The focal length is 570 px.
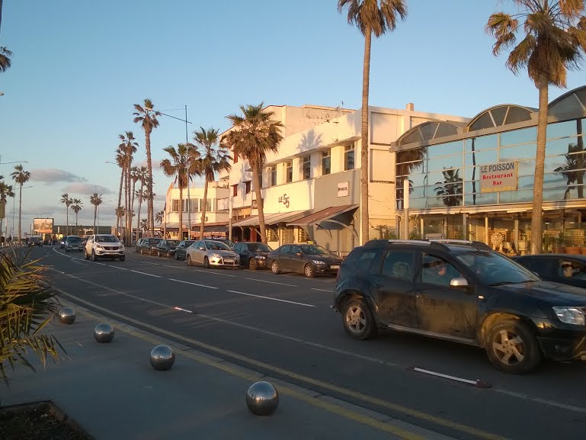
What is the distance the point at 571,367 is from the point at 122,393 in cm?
601

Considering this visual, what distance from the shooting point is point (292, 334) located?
410 inches

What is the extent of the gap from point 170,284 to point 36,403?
14.7 metres

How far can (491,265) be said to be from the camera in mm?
8673

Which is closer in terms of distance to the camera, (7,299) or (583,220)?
(7,299)

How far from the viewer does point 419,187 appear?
3015 cm

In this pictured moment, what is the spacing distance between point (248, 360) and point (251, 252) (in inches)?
862

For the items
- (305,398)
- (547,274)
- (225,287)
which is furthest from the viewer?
(225,287)

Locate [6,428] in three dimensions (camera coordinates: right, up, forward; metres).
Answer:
(-2.22, -1.62, 4.25)

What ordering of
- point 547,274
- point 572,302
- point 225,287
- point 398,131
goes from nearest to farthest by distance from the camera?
point 572,302
point 547,274
point 225,287
point 398,131

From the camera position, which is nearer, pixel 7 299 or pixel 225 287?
pixel 7 299

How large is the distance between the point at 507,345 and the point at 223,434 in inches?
174

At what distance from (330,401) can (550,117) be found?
70.3 feet

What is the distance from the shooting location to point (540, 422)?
227 inches

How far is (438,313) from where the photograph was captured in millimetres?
8415

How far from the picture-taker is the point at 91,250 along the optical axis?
35.7 meters

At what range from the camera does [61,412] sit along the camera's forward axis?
16.8ft

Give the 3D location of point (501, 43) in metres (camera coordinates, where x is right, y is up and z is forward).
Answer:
(7.60, 6.48, 21.28)

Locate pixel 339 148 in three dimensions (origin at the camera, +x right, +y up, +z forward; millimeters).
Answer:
(2973, 4614, 36711)

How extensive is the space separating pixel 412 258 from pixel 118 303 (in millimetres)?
8646

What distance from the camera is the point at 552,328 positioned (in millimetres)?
7229

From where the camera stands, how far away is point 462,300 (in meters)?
8.14

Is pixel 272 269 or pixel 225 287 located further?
pixel 272 269
